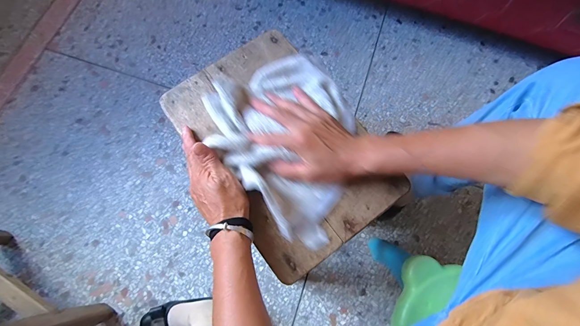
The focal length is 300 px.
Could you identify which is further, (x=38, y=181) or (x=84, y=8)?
(x=84, y=8)

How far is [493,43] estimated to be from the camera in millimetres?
860

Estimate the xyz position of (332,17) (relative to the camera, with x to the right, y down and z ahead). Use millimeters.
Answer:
(128, -435, 892)

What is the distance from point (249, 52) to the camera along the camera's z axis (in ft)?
1.463

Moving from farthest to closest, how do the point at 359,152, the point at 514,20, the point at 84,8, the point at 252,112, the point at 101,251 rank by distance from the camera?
the point at 84,8 > the point at 514,20 > the point at 101,251 > the point at 252,112 > the point at 359,152

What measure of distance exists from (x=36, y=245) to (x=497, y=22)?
1.262 meters

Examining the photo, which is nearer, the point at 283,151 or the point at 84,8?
the point at 283,151

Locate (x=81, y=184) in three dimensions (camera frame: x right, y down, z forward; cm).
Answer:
(-50.7, 5.3, 72.3)

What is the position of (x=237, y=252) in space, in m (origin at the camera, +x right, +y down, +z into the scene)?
(-0.054, 0.093, 0.307)

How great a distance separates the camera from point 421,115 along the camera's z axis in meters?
0.816

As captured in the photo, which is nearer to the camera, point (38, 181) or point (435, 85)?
point (38, 181)

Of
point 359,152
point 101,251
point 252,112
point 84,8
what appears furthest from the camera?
point 84,8

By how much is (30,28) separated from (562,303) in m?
1.251

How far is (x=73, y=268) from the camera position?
0.667 m

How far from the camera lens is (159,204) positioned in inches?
28.02

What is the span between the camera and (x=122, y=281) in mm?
659

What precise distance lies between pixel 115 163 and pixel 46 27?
497mm

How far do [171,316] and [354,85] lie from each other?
2.330ft

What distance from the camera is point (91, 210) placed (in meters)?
0.708

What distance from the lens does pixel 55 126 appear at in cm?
76.6

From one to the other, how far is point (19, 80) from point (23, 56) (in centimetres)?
7.8

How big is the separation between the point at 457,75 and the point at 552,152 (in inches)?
26.70

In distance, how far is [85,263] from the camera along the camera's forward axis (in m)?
0.670
